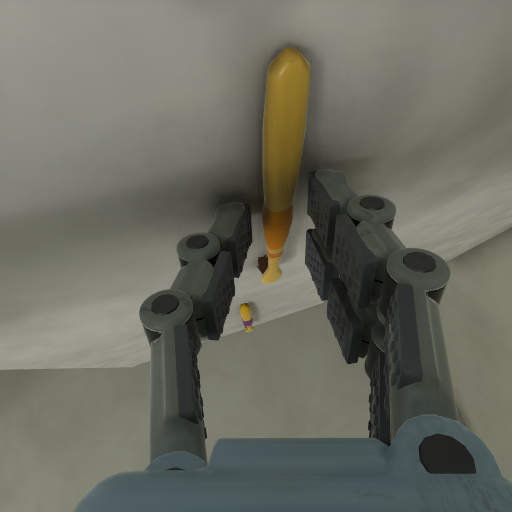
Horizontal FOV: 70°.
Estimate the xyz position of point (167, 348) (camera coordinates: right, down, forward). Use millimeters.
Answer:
(-22, 23, 91)

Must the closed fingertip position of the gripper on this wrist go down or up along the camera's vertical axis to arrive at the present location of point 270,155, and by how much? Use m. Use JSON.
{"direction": "up", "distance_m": 0.020}

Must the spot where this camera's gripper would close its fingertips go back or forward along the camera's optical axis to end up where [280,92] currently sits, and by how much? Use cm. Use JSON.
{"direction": "back", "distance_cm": 5.9}

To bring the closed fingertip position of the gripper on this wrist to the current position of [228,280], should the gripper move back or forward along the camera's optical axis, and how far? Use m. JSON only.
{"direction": "back", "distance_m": 0.027}

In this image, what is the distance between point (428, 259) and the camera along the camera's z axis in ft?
0.297

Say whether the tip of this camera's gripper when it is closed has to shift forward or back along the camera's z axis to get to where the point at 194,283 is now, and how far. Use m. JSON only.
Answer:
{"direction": "back", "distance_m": 0.036}

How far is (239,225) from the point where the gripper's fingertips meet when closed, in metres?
0.019

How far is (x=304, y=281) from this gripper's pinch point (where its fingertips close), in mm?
243

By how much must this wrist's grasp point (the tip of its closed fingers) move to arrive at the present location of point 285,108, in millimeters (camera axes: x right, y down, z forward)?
(-2, -27, -54)

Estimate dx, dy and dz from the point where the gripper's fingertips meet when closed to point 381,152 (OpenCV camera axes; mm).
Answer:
(42, -33, 5)

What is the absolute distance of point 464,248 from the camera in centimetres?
57.6

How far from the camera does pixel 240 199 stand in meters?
0.149

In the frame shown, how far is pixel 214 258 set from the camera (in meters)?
0.123

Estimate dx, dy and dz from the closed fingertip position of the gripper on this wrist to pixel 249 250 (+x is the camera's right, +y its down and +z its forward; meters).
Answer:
(-0.013, 0.006, 0.072)

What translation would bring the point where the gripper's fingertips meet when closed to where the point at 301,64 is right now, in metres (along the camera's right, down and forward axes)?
(0.001, -0.033, -0.064)

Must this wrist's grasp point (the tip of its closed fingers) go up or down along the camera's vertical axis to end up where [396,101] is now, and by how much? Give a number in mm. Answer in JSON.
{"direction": "up", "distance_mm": 40}

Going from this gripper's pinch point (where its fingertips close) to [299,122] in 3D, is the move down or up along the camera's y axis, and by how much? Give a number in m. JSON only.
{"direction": "up", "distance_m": 0.026}

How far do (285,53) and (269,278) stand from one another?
0.169 meters
